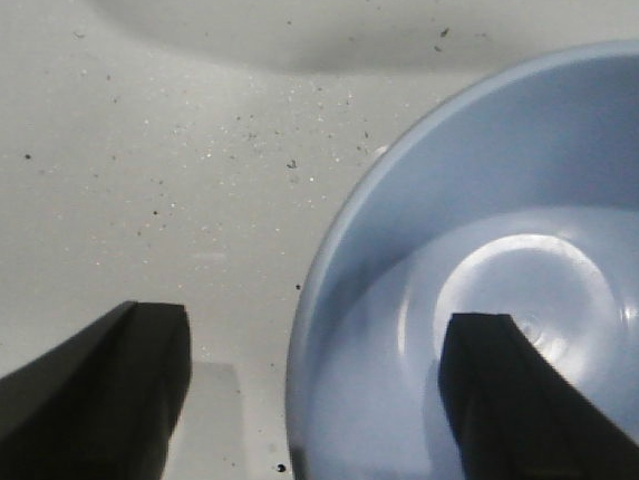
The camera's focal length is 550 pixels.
Looking through the camera, the point at (153, 353) is about 3.7 in away.
The distance between the lens and the point at (385, 276) is 6.1 in.
The camera is separated from the point at (543, 98) by 4.6 in.
The z-distance from the camera to the point at (626, 468) is 2.8 in.
A straight line from the point at (124, 201) to the point at (543, 98) would be 4.6 in long.
